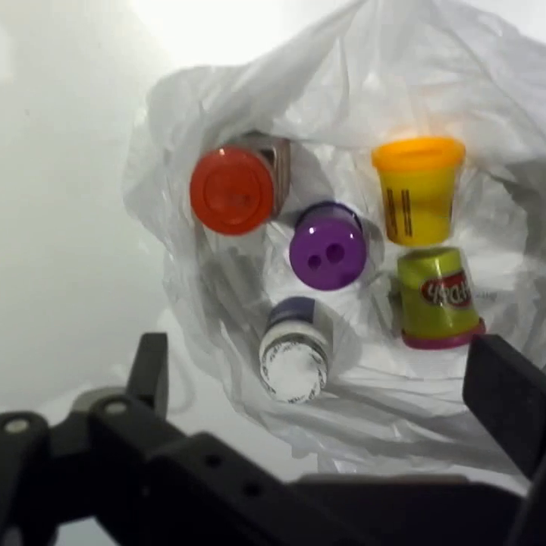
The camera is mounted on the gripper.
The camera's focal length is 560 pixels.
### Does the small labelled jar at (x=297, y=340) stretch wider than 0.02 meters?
yep

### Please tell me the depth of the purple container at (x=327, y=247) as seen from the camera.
33.4 centimeters

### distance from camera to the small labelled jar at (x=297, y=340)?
33.1 centimeters

